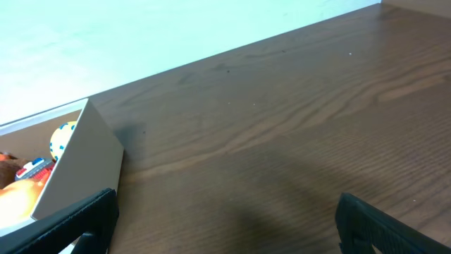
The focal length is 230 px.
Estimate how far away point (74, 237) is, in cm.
7.1
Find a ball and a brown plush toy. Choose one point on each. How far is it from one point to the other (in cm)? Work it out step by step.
Ball: at (61, 135), depth ~ 28.7 cm
Brown plush toy: at (11, 164), depth ~ 30.8 cm
Gap in the image plane ~ 9.3 cm
Depth gap = 30.8 - 28.7 = 2.1 cm
Distance = sqrt(gap in the image plane**2 + depth gap**2) = sqrt(9.3**2 + 2.1**2) = 9.5 cm
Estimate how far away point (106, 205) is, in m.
0.090
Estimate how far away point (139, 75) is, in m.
0.572
